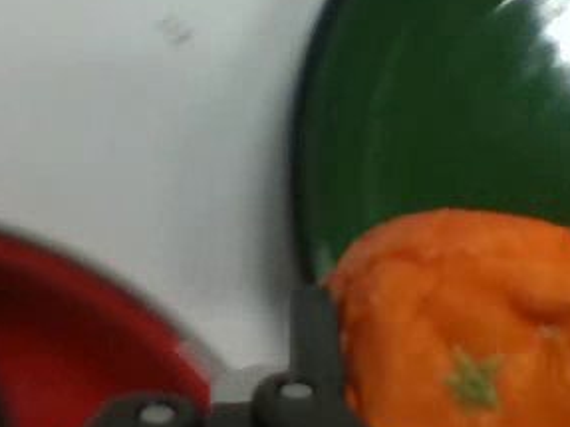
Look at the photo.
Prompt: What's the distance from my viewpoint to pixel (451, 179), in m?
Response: 0.341

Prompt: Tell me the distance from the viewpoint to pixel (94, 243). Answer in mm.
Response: 348

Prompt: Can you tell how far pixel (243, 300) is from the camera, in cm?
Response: 34.4

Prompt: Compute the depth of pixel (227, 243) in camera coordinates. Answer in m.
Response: 0.347

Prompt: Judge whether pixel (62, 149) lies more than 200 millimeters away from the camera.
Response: Yes.

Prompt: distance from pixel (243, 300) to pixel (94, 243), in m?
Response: 0.046

